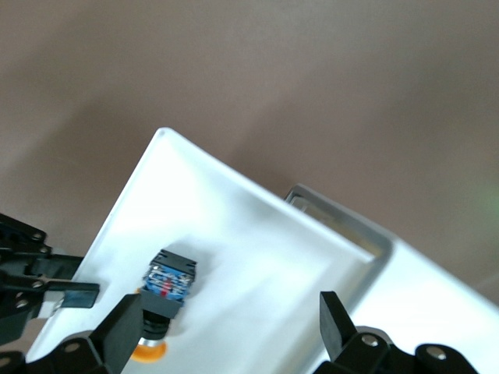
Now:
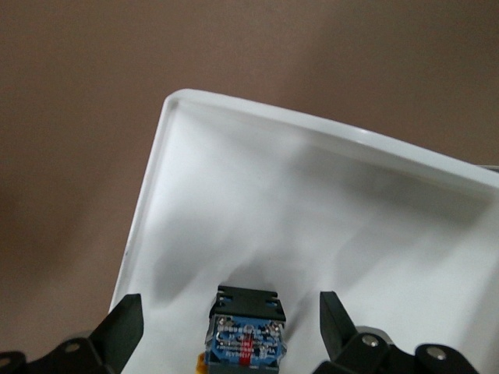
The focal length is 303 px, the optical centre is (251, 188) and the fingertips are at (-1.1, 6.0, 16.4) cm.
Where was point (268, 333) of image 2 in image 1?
[181, 280]
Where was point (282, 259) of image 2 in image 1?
[207, 244]
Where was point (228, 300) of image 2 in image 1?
[164, 257]
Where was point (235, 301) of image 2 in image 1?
[168, 259]
